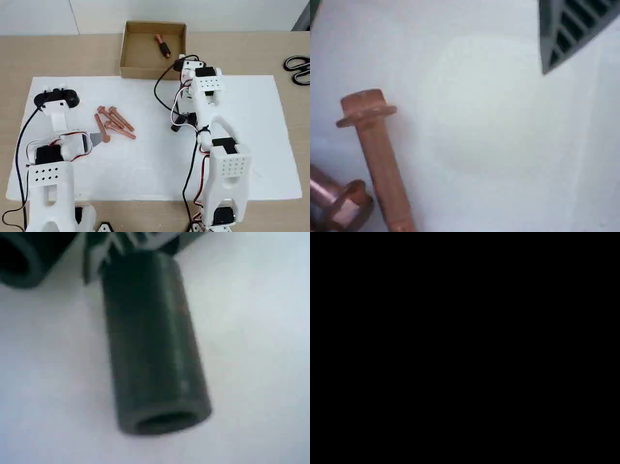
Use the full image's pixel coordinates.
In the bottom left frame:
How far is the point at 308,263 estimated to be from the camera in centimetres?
11.2
